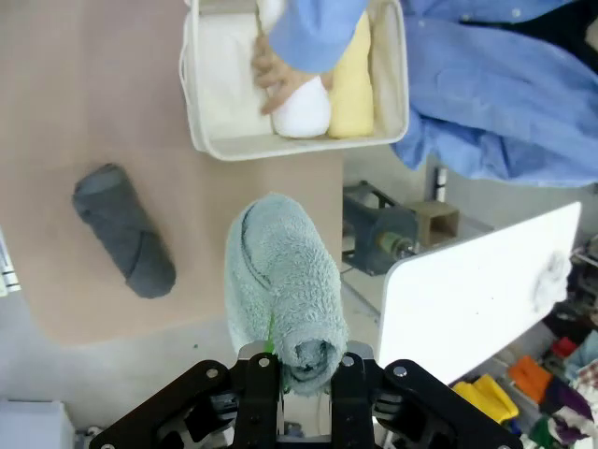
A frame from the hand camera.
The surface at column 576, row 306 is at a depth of 123 in.
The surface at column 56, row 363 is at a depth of 53 in.
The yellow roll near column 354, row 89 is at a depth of 18 in.
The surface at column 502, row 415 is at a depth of 88 in.
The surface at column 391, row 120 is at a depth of 18 in.
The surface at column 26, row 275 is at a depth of 17 in.
